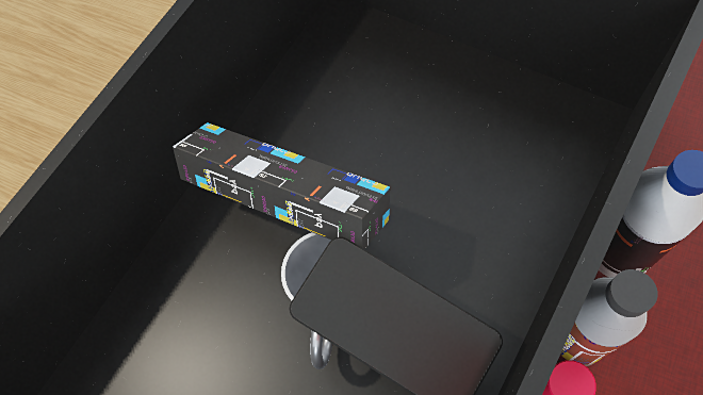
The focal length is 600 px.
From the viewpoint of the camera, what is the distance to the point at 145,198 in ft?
1.914

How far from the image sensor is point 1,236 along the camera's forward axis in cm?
44.8

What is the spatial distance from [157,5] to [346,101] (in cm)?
135.0

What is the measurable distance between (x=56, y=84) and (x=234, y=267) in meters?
1.380

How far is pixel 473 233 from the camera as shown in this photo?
1.927 feet

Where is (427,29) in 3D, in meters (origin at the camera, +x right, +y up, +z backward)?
(0.088, 0.193, -0.699)

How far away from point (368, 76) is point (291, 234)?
20.4 cm

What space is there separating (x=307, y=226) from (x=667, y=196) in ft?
0.904

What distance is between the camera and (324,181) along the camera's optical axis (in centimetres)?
49.3

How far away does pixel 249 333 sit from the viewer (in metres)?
0.567

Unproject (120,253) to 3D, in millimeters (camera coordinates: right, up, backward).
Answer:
(-223, -55, -586)

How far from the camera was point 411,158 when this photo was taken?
2.067 ft

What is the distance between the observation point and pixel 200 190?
0.639m

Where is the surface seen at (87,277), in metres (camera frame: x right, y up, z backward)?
(-0.243, -0.074, -0.556)

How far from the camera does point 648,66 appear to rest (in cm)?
57.0

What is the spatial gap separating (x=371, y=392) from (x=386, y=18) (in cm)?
42.4

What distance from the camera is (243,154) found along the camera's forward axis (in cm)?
52.3
